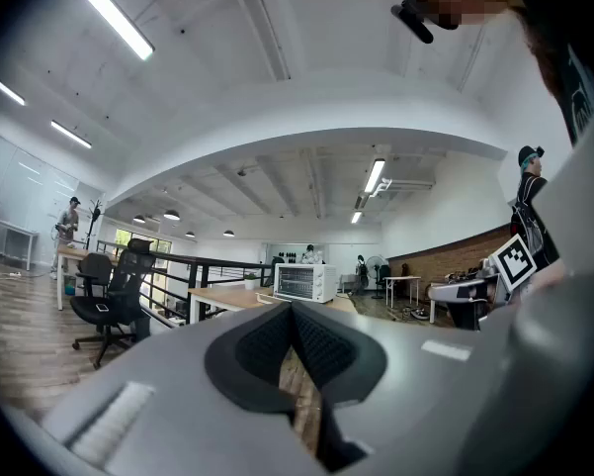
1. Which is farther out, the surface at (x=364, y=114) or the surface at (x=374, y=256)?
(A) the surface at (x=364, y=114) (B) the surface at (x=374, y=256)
(B) the surface at (x=374, y=256)
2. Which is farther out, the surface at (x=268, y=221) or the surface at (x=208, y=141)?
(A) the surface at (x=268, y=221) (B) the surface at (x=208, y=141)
(A) the surface at (x=268, y=221)
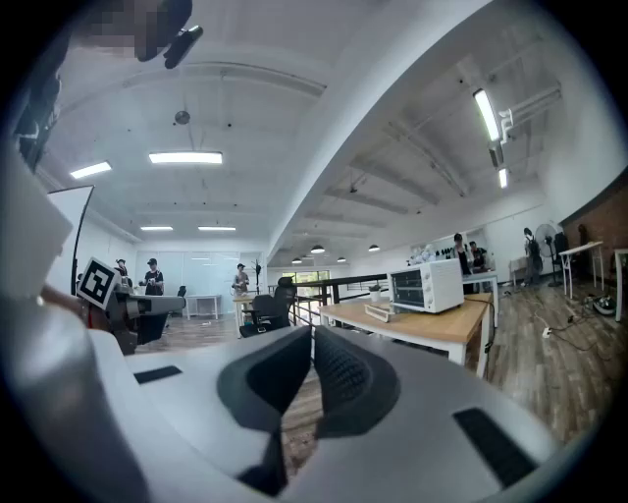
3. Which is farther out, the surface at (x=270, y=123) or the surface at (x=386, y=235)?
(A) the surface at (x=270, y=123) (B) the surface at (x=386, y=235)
(B) the surface at (x=386, y=235)
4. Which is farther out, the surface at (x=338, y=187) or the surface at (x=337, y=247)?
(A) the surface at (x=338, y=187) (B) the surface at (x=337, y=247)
(B) the surface at (x=337, y=247)
